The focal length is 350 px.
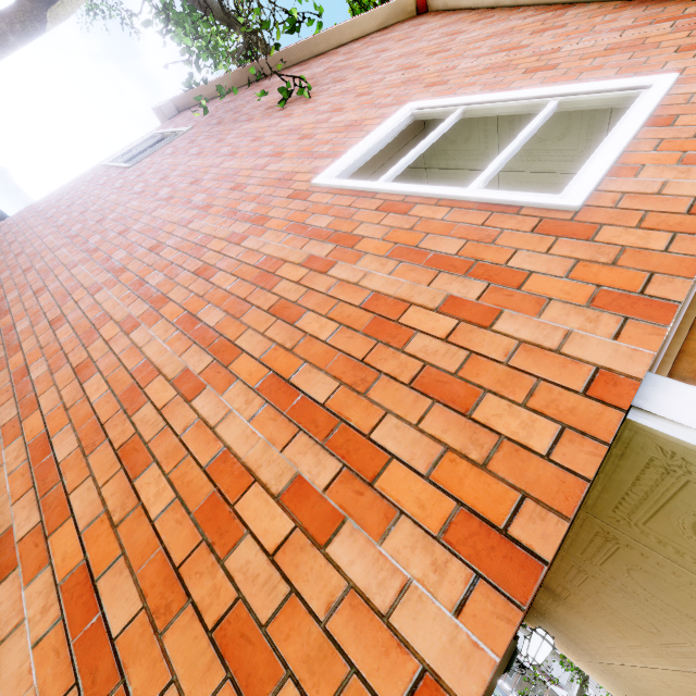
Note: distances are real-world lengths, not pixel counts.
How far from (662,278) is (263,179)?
3.20 meters

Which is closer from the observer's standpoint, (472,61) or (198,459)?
(198,459)

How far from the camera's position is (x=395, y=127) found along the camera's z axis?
315cm

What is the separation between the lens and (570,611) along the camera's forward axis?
3889 millimetres

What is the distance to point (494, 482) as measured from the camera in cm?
103

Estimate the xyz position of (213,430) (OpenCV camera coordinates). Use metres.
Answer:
(-0.59, 0.36, 1.53)

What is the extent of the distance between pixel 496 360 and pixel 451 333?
0.22 meters

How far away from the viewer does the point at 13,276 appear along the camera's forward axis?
163 inches

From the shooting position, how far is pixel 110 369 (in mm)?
2131

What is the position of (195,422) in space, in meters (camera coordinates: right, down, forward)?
(-0.70, 0.34, 1.60)

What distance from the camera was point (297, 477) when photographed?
4.11 feet

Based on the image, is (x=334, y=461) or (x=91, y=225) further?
(x=91, y=225)

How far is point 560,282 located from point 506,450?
0.78 m

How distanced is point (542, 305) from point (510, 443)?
2.00 feet

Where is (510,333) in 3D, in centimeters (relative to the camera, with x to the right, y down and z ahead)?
(63, -6, 134)

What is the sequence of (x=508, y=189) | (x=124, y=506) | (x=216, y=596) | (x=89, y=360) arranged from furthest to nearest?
(x=508, y=189)
(x=89, y=360)
(x=124, y=506)
(x=216, y=596)

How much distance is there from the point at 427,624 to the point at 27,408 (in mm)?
2558

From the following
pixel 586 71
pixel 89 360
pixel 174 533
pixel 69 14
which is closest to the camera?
pixel 174 533

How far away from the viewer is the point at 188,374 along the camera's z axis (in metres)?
1.84

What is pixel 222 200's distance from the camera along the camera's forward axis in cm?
340

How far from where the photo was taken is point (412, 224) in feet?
6.70

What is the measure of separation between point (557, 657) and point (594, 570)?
158 ft

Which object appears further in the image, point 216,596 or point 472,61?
point 472,61
